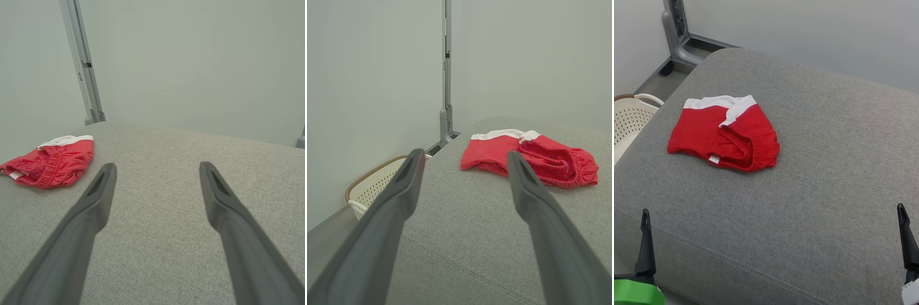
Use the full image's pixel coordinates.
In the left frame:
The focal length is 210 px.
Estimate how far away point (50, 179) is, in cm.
34.7
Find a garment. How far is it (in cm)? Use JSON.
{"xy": [51, 163], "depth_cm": 35.7}
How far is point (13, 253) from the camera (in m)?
0.270
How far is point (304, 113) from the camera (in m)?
0.673
